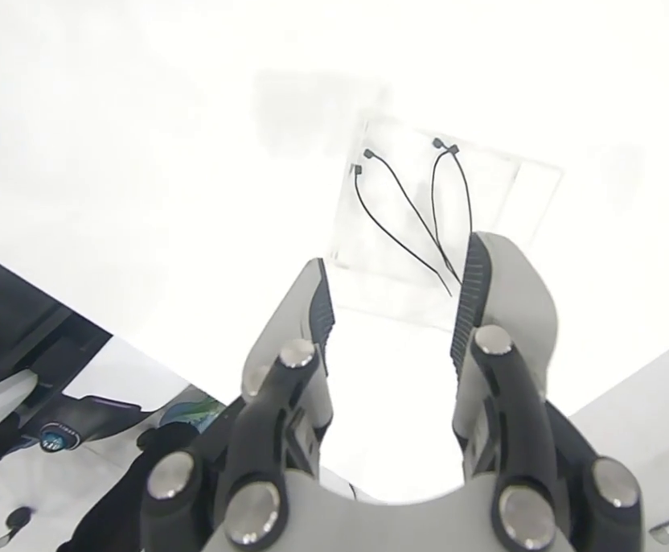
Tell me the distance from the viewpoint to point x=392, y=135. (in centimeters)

about 18.4 cm

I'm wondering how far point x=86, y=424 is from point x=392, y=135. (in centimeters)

about 81.0 cm

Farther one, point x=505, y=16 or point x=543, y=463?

point x=505, y=16

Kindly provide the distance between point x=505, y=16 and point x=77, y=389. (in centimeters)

about 83.3 cm

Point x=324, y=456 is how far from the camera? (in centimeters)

about 28.5 cm

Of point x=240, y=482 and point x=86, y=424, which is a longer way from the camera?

point x=86, y=424

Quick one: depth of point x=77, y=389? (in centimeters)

about 72.3 cm

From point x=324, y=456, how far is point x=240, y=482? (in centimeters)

about 24.0 cm

